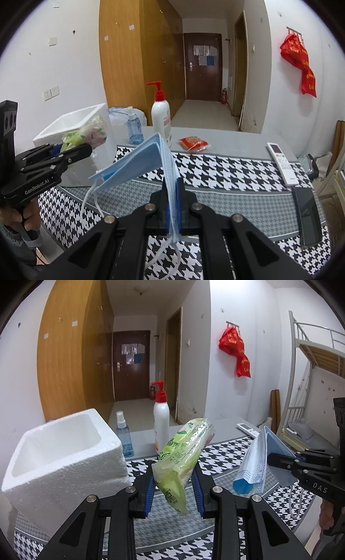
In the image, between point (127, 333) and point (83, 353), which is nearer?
point (83, 353)

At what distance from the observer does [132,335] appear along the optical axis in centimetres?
282.7

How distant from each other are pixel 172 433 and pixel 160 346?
305.8 centimetres

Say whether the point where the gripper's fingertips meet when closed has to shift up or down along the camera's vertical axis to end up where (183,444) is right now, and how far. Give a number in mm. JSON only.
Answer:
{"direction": "up", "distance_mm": 22}

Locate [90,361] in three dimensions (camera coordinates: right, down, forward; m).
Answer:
(-0.980, -0.816, 1.187)

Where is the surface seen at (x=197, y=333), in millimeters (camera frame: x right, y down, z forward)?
(290, -1165, 1282)

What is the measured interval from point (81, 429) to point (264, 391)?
2.258 m

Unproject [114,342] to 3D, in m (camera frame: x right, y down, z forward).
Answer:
(-1.593, -2.358, 2.755)

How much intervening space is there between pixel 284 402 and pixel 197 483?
2.591m

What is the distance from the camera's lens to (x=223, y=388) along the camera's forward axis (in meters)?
1.399

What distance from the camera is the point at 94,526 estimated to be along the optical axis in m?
0.045

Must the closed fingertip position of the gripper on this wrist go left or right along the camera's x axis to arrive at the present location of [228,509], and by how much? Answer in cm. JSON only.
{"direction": "right", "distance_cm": 3.0}

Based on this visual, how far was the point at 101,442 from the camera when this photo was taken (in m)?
0.133

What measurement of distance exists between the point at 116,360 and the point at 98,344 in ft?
5.693

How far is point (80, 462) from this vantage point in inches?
4.05

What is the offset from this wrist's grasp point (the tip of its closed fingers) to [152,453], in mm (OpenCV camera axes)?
(-62, 34, 249)

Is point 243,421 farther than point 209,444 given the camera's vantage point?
Yes

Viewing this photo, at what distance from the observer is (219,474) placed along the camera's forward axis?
0.306 meters

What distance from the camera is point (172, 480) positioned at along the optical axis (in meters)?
0.090

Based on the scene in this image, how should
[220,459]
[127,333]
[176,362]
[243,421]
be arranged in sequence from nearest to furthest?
[220,459] → [243,421] → [176,362] → [127,333]

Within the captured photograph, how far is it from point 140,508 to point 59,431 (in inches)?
9.33

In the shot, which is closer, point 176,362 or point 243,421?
point 243,421

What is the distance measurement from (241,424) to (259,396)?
158.0 centimetres

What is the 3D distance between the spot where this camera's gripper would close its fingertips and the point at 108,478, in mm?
77

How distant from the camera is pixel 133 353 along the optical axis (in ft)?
10.119

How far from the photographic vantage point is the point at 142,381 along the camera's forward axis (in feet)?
11.599

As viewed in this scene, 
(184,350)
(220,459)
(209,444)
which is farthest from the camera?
(184,350)
